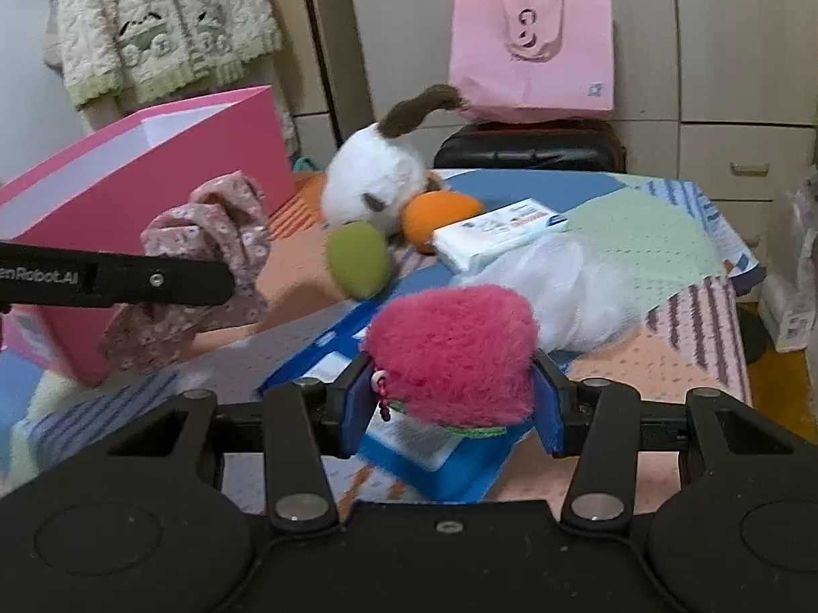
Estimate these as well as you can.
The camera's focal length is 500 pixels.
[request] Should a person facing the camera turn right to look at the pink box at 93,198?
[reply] yes
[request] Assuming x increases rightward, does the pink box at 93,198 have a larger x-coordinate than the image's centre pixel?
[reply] no
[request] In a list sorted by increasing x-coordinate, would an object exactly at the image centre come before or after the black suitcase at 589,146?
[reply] before
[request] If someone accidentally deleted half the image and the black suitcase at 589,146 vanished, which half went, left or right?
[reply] right
